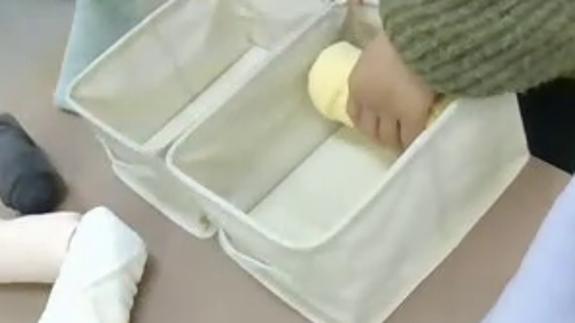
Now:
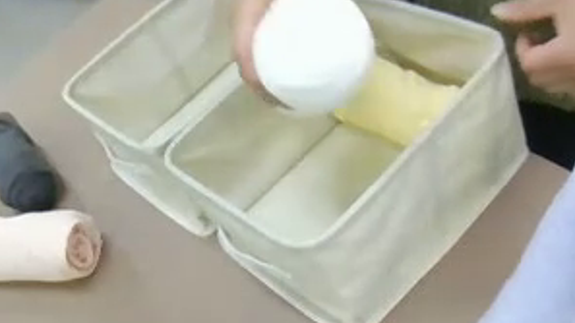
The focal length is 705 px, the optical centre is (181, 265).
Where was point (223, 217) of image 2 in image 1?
[224, 219]
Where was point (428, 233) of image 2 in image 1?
[430, 235]
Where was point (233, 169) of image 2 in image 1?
[235, 171]
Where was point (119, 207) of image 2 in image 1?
[120, 209]
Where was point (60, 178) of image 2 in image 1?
[62, 180]
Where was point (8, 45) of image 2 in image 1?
[9, 46]
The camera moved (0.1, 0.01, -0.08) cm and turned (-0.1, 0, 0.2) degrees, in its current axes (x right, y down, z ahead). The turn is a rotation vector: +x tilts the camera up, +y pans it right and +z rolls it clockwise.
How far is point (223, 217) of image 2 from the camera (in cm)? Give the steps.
Same point in image 1: (224, 219)
Lens distortion: small
Corrected for the turn = (224, 219) rotated by (0.1, 0, -0.2) degrees = (224, 218)
Shift in x = 224 - 223 = 1 px, too small to triangulate
Estimated depth ≈ 62.1 cm
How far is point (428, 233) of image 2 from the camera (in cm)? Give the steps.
Same point in image 1: (430, 235)
Lens distortion: too large to triangulate
Estimated depth ≈ 59.4 cm
